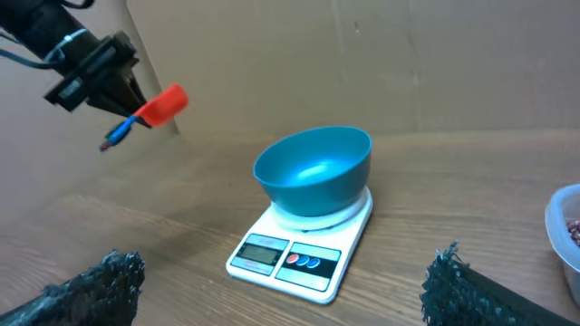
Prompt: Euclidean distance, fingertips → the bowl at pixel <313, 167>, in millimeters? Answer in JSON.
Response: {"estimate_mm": 393}

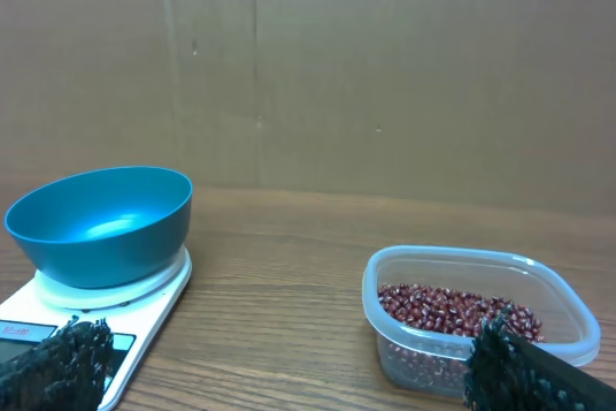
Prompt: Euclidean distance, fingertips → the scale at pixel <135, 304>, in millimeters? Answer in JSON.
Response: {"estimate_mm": 291}

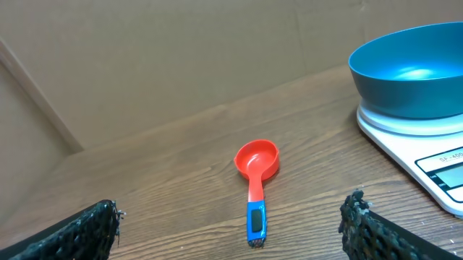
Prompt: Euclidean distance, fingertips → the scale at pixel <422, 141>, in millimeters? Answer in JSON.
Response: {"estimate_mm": 280}

